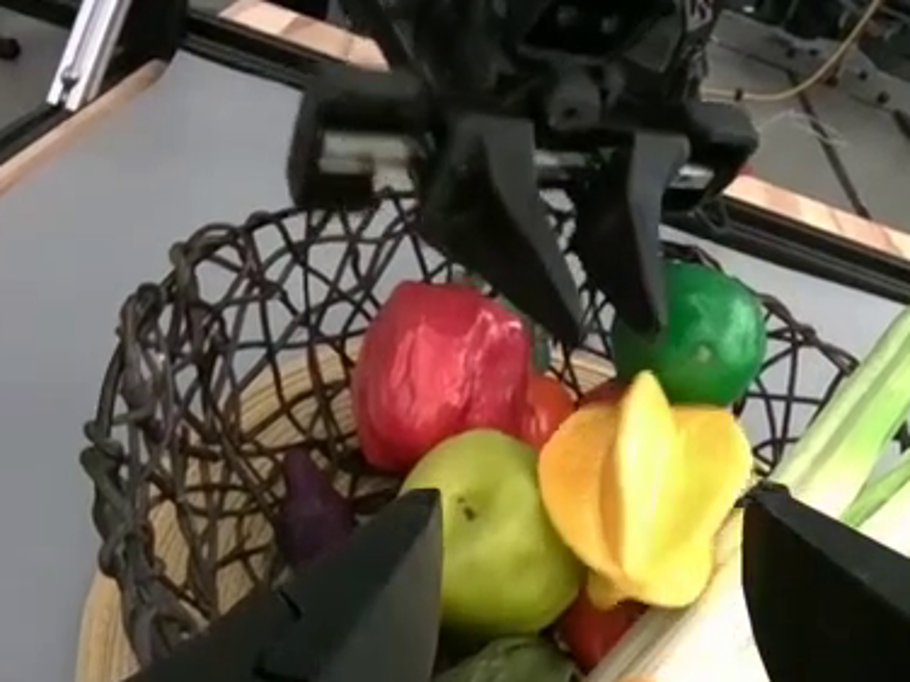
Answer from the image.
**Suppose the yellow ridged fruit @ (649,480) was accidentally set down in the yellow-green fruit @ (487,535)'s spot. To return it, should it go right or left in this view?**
Right

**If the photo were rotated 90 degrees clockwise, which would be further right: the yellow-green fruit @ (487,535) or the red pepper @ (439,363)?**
The red pepper

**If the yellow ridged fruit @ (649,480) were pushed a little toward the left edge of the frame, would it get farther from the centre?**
No

